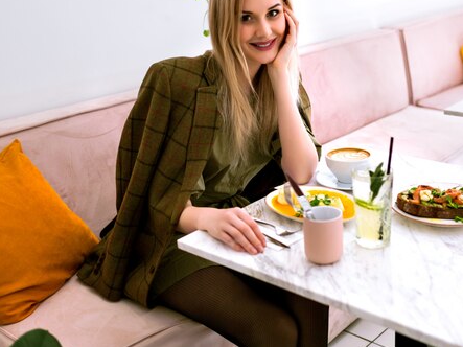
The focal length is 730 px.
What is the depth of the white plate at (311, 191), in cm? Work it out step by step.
Edges: (265, 202), (354, 202)
True span: about 18.5 cm
Apparent span = 354 - 265 = 89 px
Depth = focal length * true span / apparent span = 730 * 18.5 / 89 = 151.7 cm
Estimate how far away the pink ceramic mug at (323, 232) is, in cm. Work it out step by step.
Edges: (323, 205), (323, 265)
True span: about 10.3 cm
Apparent span = 265 - 205 = 60 px
Depth = focal length * true span / apparent span = 730 * 10.3 / 60 = 125.3 cm
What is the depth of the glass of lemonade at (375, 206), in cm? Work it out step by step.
Edges: (378, 164), (378, 248)
True span: about 15.1 cm
Apparent span = 248 - 164 = 84 px
Depth = focal length * true span / apparent span = 730 * 15.1 / 84 = 131.2 cm
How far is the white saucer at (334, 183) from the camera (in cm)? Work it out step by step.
Edges: (315, 176), (351, 184)
True span: about 8.6 cm
Apparent span = sqrt((351 - 315)^2 + (184 - 176)^2) = 37 px
Depth = focal length * true span / apparent span = 730 * 8.6 / 37 = 169.7 cm
